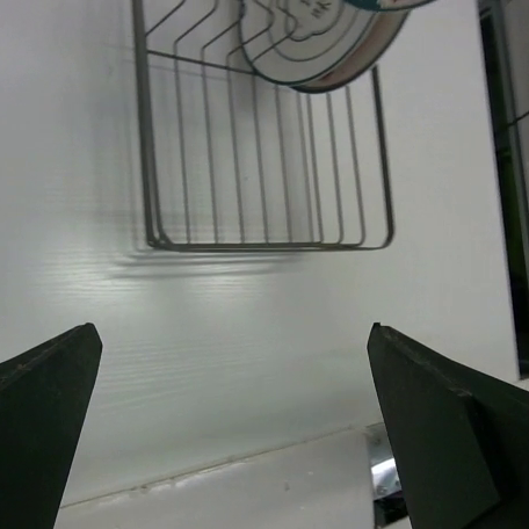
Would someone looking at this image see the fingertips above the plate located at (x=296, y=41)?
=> No.
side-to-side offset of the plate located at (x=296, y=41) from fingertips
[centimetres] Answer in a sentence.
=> Centering the tool tip on the plate located at (x=296, y=41) calls for a sideways translation of 5.5cm to the right.
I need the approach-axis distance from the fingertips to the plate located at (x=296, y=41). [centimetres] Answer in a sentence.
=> For the fingertips to be even with the plate located at (x=296, y=41), the arm must advance 40.8cm.
